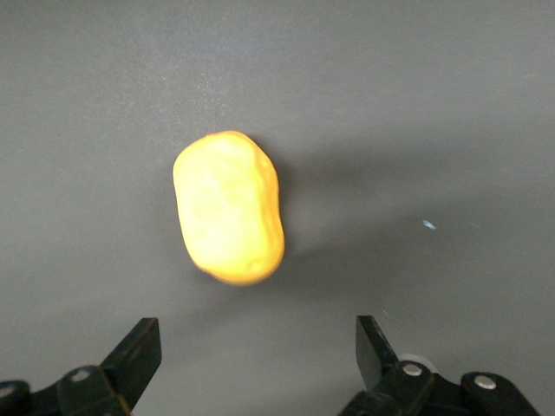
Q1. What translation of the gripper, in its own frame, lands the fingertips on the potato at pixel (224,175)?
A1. The gripper should go 20 millimetres left, 80 millimetres up and 25 millimetres forward.

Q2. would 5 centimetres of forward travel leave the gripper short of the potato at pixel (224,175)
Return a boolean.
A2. False

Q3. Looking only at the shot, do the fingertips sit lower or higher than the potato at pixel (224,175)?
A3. The fingertips are lower in the shot.

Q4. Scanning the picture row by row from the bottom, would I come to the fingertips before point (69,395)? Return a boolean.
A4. False.

